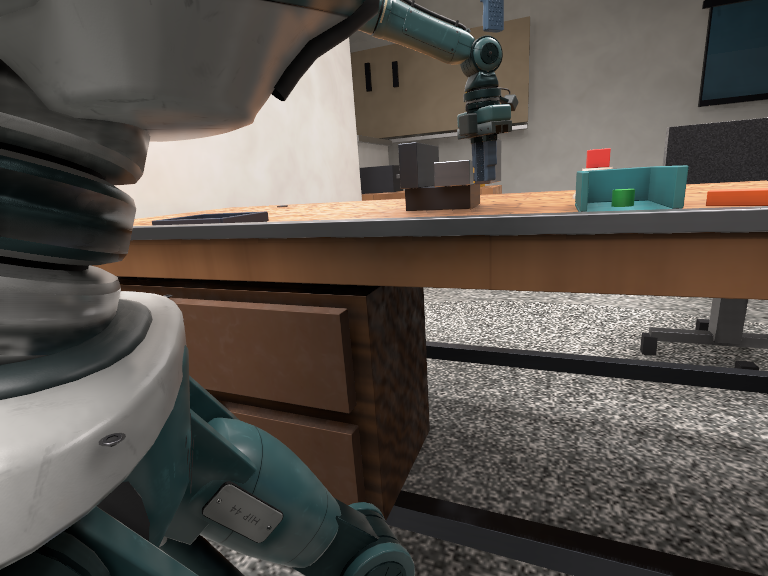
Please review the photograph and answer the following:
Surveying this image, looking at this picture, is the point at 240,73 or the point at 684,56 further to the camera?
the point at 684,56

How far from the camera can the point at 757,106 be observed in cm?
487.5

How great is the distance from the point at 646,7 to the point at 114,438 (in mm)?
6857

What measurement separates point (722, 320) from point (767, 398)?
0.390 m

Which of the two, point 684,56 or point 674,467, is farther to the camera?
point 684,56

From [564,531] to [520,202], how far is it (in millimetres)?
761

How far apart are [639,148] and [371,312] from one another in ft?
20.102

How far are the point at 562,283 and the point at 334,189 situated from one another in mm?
3010

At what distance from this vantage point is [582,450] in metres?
1.402

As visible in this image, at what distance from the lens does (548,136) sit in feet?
18.955

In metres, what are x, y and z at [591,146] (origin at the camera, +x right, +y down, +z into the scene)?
(2.854, -1.946, 5.615)

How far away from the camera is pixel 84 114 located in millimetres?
185

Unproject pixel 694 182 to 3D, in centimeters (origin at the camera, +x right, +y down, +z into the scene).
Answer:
(153.9, -52.3, 202.3)

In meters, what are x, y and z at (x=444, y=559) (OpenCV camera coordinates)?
(0.154, 0.691, 1.039)

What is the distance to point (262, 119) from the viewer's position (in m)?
2.515

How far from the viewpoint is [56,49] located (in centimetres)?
16.0

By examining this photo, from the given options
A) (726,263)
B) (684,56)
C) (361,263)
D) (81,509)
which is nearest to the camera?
(81,509)

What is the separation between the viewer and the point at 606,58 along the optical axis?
529.8 centimetres

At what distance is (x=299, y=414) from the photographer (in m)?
0.795

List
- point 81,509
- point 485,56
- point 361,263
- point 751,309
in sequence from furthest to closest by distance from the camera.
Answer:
point 751,309, point 485,56, point 361,263, point 81,509

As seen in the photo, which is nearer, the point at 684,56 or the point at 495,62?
the point at 495,62

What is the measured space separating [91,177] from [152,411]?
0.400 ft

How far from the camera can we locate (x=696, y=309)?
103.87 inches
